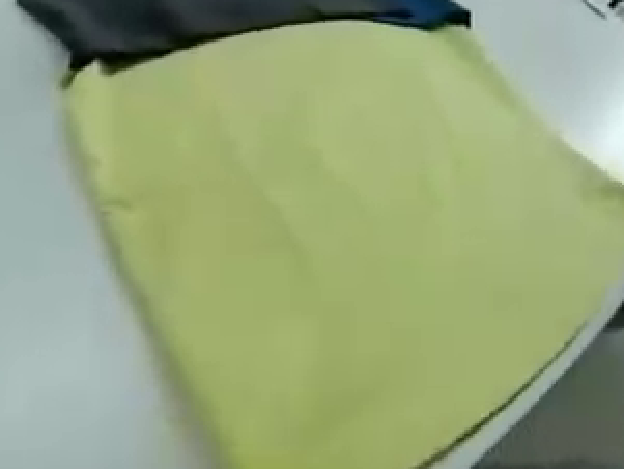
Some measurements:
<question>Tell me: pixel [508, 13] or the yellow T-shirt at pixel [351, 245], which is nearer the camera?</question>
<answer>yellow T-shirt at pixel [351, 245]</answer>
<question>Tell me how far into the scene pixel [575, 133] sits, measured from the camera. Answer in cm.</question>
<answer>36.9</answer>
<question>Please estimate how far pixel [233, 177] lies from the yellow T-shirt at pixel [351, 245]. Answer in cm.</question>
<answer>6.3</answer>
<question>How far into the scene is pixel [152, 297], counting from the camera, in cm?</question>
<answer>16.1</answer>
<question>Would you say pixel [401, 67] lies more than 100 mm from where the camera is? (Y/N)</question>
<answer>Y.</answer>
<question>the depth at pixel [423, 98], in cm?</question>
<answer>29.2</answer>
